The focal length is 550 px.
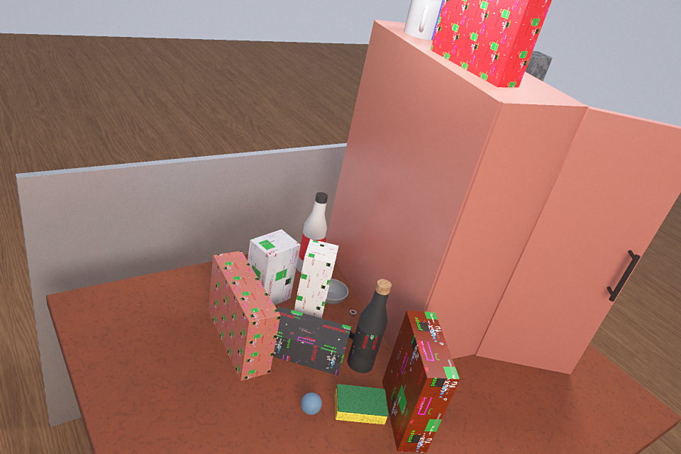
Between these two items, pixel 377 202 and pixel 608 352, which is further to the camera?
pixel 608 352

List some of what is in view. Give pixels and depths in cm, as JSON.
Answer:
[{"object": "box", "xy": [242, 315], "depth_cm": 106.6}]

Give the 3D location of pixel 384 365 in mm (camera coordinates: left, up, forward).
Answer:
(-99, -315, 1243)

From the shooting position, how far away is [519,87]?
40.02 inches

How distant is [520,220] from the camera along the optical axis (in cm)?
110.7

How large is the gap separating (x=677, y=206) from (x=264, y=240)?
13.276 ft

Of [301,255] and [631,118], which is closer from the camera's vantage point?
[631,118]

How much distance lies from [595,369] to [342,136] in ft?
9.680

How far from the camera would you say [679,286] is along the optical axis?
318.6 cm

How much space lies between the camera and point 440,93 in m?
1.056

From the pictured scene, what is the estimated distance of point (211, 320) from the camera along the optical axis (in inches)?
49.39

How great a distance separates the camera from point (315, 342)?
1168 mm

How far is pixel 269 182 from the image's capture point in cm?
164.8

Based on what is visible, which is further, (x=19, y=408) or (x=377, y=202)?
(x=19, y=408)

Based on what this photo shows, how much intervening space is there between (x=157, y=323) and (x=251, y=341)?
0.271 m

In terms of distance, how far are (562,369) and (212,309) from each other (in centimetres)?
85.0

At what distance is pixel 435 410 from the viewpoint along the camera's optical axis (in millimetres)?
1001

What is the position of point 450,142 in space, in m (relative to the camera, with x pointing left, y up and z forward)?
(-0.209, 0.159, 1.039)
